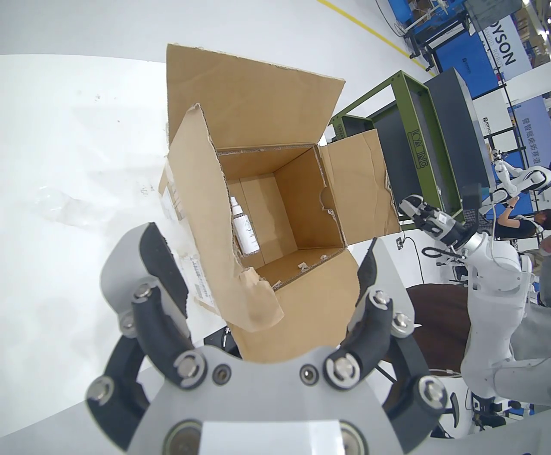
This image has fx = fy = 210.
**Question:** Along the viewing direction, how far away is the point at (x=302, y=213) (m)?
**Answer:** Approximately 0.51 m.

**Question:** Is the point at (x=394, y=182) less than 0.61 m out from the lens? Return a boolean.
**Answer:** False

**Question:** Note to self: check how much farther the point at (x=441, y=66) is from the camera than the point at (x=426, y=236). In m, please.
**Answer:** Approximately 1.57 m.

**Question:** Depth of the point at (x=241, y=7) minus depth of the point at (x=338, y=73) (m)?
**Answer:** Approximately -0.57 m.

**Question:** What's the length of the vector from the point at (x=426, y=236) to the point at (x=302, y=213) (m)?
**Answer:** Approximately 2.88 m.

